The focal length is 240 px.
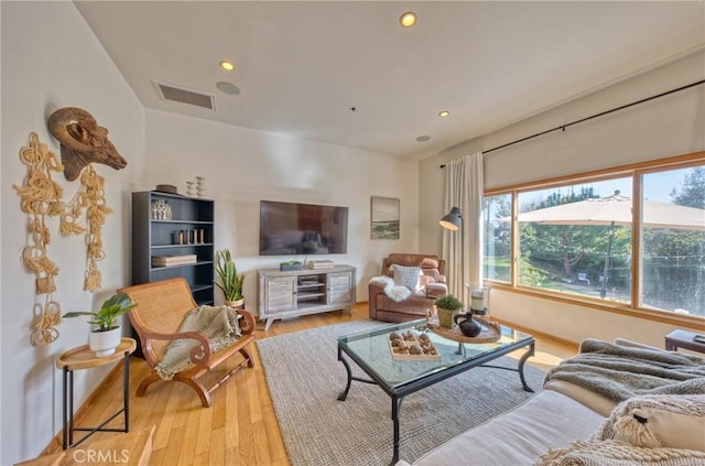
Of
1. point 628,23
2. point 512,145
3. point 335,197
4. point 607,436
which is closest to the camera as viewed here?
point 607,436

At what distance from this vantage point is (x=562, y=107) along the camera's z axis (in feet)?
9.50

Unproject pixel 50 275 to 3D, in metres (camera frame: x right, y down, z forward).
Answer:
(-1.67, 0.24, 1.34)

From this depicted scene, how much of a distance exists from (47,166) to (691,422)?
114 inches

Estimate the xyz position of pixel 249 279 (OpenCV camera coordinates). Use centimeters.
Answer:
(-151, 68, 355)

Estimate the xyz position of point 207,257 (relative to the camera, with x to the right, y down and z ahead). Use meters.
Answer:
(-1.90, 0.32, 3.19)

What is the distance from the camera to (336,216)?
4.07 m

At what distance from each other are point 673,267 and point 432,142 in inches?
120

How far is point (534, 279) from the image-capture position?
328 centimetres

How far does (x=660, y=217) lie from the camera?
234 centimetres

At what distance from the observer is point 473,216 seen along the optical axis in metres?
3.82

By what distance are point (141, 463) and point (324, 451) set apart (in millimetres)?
917

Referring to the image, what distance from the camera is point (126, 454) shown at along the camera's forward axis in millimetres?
1232

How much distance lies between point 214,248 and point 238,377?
167 centimetres

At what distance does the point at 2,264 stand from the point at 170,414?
1302 mm

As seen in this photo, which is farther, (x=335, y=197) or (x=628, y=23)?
(x=335, y=197)

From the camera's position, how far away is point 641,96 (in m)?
2.34

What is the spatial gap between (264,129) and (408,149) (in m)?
2.44

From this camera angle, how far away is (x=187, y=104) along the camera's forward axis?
2871mm

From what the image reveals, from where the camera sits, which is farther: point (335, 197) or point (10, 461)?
point (335, 197)

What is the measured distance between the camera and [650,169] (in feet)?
7.71

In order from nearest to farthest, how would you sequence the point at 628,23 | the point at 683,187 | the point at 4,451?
1. the point at 4,451
2. the point at 628,23
3. the point at 683,187

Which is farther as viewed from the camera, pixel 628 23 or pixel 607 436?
pixel 628 23
